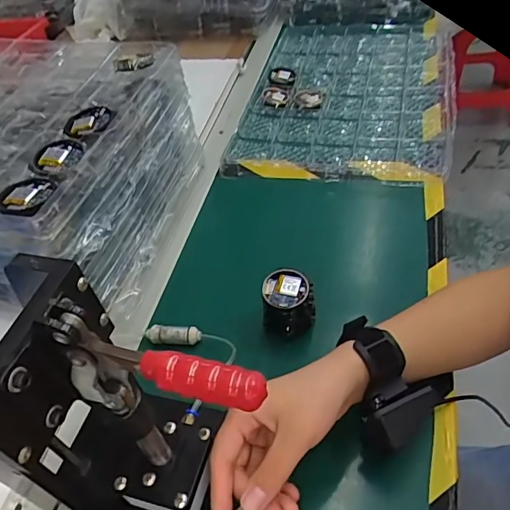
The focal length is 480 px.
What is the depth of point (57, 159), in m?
0.440
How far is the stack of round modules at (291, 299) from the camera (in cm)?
47.3
